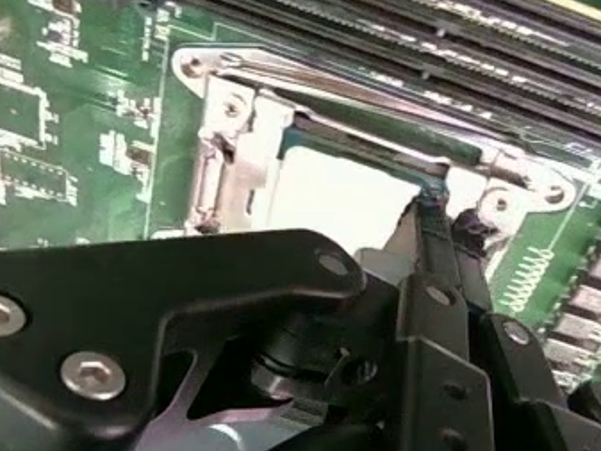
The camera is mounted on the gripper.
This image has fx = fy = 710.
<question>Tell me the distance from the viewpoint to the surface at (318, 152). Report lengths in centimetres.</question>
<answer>around 17.5 centimetres</answer>
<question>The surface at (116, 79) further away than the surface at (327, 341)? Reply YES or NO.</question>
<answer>YES</answer>
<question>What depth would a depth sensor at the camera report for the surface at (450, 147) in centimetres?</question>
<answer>around 17.1 centimetres</answer>
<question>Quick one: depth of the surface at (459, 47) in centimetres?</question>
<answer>around 15.6 centimetres</answer>
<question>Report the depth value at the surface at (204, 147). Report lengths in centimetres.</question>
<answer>around 18.3 centimetres</answer>
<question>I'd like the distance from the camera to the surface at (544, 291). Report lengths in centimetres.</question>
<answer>around 18.9 centimetres</answer>
